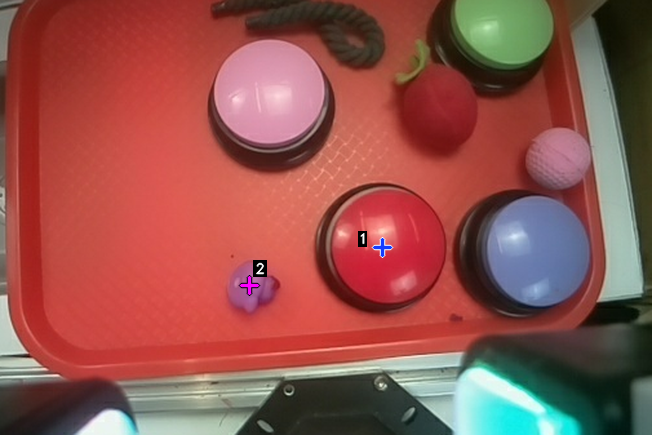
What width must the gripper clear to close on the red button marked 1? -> About 7.8 cm
